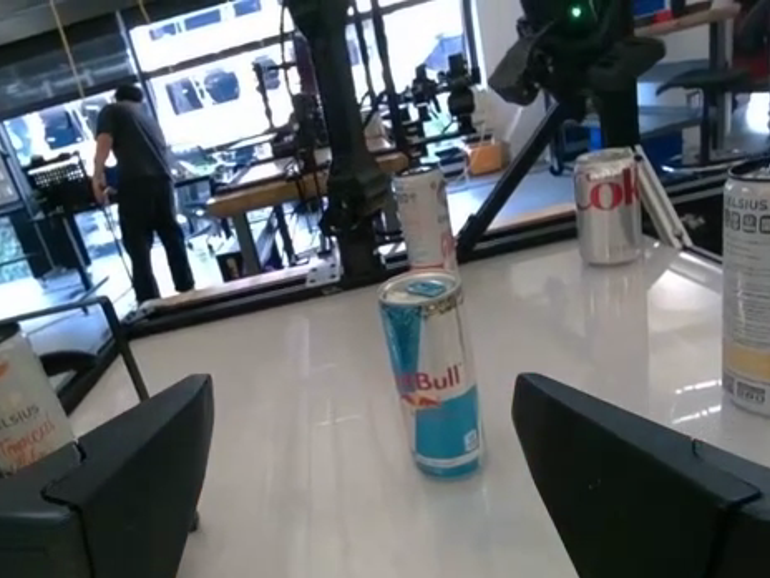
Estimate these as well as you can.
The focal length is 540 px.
If detections are sorted by top-left-origin y in ascending order, which comes first, the aluminium beverage can seen at (420, 296) or the red-and-white can seen at (420, 198)?
=> The red-and-white can
If they were matching objects, which would take up more pixels in this wrist-camera shot, the red-and-white can seen at (420, 198) or the aluminium beverage can seen at (420, 296)?
=> The aluminium beverage can
With image rows numbered from the top starting at zero, is the row number of the Coke can seen at (604, 168) smaller than that of the aluminium beverage can seen at (420, 296)?
=> Yes
In a horizontally flipped copy of this photo, which side would the aluminium beverage can seen at (420, 296) be on compared with the Coke can seen at (604, 168), right or left?
=> Right
